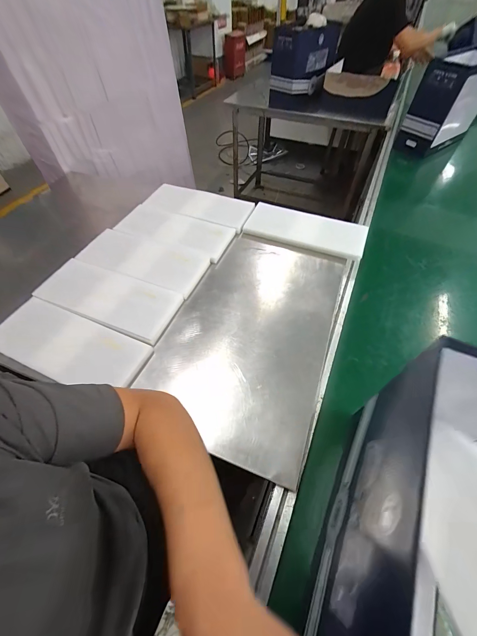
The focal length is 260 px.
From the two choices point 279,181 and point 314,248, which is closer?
point 314,248

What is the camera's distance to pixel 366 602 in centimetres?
38.1

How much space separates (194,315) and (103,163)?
1.028 metres

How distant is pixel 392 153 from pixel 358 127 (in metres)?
0.352

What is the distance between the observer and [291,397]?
1.897ft

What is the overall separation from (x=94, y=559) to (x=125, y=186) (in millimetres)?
1234

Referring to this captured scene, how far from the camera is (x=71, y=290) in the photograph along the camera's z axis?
29.06 inches

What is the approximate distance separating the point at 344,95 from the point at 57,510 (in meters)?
2.076

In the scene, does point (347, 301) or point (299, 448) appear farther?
point (347, 301)

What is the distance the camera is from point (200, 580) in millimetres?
199

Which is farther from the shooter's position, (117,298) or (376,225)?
(376,225)

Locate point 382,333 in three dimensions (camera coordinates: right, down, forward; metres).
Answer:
(0.381, 0.042, 0.696)

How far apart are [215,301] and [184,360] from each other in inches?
7.48

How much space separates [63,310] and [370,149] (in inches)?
72.34

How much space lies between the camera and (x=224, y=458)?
50.6cm

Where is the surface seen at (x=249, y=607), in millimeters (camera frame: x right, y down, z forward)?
(7, 204, 186)

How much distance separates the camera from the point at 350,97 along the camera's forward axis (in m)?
1.497

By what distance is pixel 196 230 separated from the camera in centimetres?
88.9

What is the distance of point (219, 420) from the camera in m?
0.559

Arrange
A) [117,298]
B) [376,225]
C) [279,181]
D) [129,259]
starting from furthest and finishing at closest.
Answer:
[279,181], [376,225], [129,259], [117,298]

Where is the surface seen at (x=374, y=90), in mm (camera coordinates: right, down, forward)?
(737, -1230, 1431)

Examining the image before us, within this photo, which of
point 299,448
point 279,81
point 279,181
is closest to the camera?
point 299,448

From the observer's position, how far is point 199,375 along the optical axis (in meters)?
0.619
